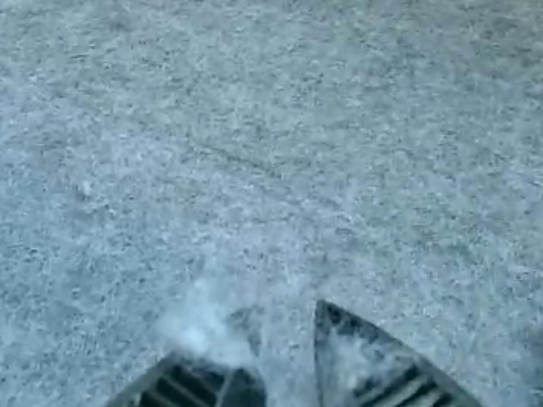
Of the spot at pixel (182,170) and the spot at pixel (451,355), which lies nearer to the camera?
The spot at pixel (451,355)
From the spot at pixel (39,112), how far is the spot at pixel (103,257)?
2.7 inches
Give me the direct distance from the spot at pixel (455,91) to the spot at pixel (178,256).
4.8 inches
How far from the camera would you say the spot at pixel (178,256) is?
8.5 inches
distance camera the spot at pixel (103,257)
8.5 inches
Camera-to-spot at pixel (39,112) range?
10.0 inches
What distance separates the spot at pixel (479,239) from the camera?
8.6 inches
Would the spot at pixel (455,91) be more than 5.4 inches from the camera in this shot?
Yep
